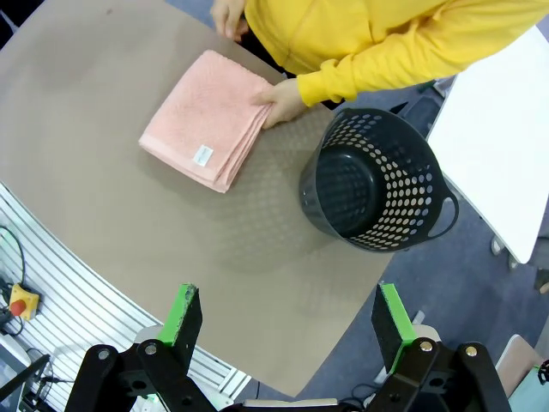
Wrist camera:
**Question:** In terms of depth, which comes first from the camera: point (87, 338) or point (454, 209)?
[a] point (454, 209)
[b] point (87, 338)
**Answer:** b

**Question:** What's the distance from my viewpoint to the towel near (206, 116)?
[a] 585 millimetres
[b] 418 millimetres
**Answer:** a

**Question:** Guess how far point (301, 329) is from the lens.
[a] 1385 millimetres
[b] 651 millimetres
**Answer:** b

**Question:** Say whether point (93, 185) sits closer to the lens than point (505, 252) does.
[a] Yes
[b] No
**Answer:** a

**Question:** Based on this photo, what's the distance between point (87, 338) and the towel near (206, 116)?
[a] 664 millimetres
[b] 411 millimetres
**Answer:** a

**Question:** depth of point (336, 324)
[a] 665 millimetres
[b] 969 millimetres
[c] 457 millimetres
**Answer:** a

